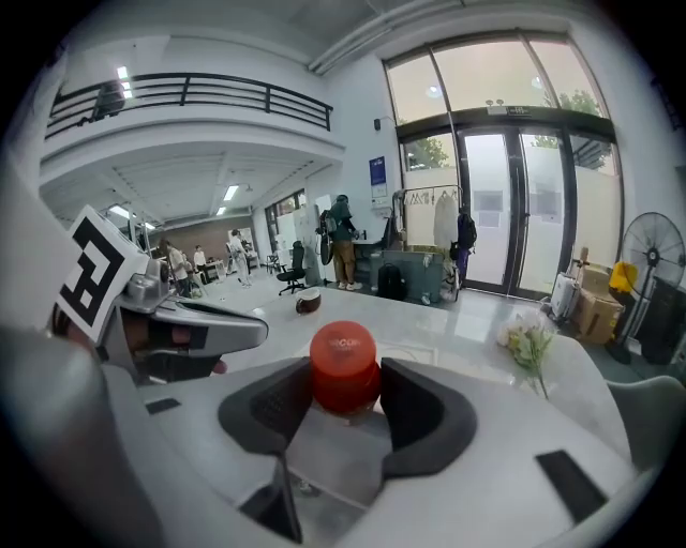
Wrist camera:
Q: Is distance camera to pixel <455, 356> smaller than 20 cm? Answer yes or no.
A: No.
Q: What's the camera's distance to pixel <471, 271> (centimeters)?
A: Somewhere near 214.8 cm.
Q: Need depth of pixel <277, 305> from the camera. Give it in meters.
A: Around 0.663 m.
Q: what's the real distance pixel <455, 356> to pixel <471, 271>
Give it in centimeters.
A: Roughly 249.5 cm in a straight line.
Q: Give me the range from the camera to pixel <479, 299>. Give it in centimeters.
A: Roughly 192.1 cm.
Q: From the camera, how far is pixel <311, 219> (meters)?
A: Looks like 3.150 m.
